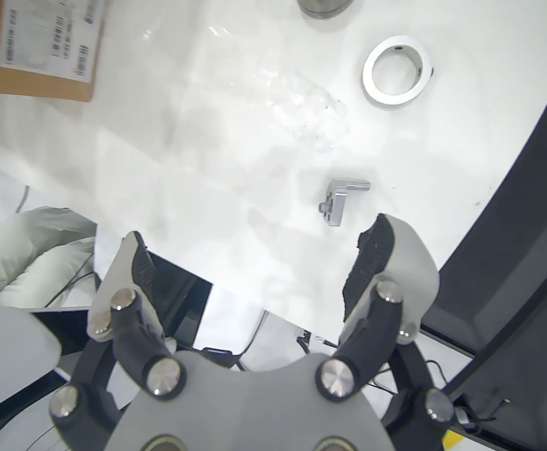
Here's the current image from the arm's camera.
> Of the two, the spot at x=124, y=82 and the spot at x=102, y=194, which one is farther back?
(1) the spot at x=124, y=82
(2) the spot at x=102, y=194
2
> From the viewpoint of this shot, is the spot at x=223, y=36 under 30cm away?
(1) No
(2) Yes
2
> I'm trying to figure out if the spot at x=305, y=244 or the spot at x=371, y=201 is closer to the camera. Which?
(1) the spot at x=305, y=244
(2) the spot at x=371, y=201
2
